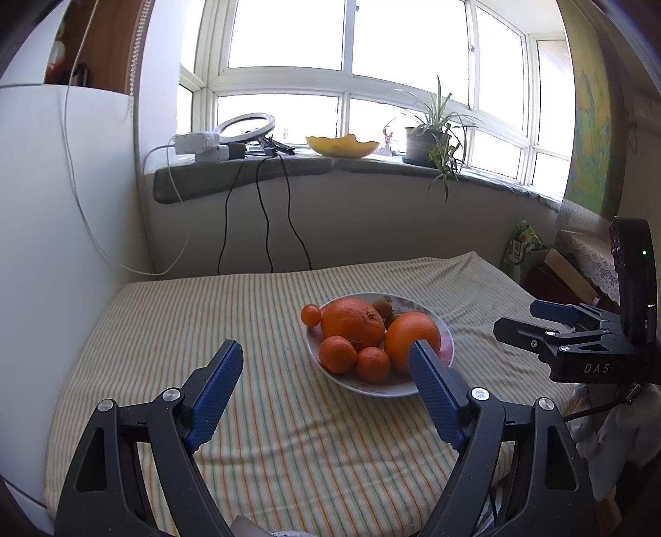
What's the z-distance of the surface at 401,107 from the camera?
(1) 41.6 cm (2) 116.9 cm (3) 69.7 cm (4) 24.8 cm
2

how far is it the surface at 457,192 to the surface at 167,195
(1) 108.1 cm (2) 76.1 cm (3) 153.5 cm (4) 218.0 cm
2

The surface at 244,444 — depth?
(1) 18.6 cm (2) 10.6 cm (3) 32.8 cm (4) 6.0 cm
1

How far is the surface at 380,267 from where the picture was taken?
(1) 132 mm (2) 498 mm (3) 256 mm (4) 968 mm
2

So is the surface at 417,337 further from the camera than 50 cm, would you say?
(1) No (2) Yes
1

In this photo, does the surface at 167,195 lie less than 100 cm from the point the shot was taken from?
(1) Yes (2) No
1

